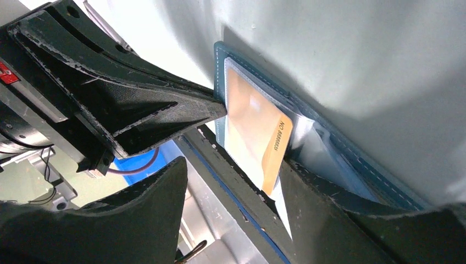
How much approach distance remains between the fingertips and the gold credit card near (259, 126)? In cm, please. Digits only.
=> 1.0
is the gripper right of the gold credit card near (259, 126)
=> No
